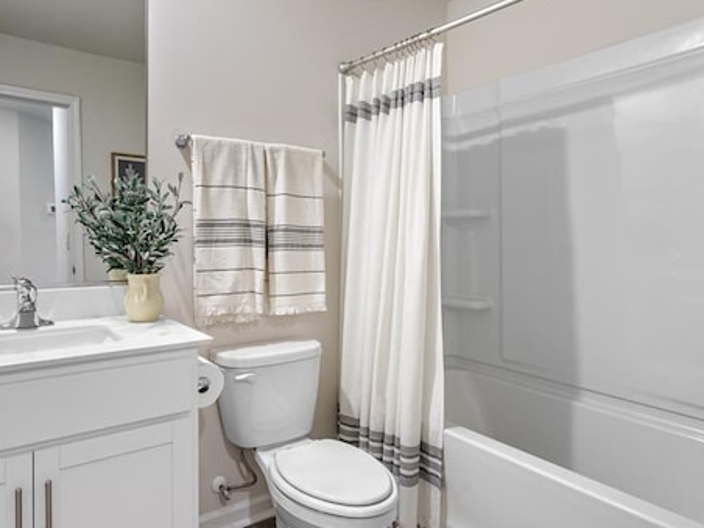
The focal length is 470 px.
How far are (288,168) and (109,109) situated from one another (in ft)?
2.37

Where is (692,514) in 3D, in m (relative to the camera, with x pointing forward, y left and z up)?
(1.75, -1.18, -0.88)

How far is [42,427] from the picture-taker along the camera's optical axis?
3.39ft

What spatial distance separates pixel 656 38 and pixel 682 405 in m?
1.37

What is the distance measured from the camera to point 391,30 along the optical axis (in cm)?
243

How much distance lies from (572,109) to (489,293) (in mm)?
904

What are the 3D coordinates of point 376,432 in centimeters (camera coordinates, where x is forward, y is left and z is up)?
(194, -9, -70)

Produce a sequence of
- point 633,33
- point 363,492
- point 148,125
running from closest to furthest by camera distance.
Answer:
1. point 363,492
2. point 148,125
3. point 633,33

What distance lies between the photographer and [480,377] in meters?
2.44

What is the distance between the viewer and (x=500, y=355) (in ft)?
7.82

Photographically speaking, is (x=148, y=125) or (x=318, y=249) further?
(x=318, y=249)

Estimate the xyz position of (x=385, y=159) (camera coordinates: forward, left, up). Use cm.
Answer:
(194, -13, 43)

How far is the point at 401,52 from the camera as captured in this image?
76.6 inches

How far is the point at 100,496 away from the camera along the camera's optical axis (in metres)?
1.14

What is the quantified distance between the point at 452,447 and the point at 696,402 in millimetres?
886

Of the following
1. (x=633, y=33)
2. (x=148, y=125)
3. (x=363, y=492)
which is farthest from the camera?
(x=633, y=33)

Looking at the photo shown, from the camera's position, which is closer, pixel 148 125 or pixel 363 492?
pixel 363 492

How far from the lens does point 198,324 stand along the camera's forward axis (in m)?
1.77

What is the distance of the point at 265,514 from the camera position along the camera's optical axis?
6.51 ft

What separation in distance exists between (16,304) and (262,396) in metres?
0.89

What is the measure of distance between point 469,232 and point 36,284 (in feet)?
6.47

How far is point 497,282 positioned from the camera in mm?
2398
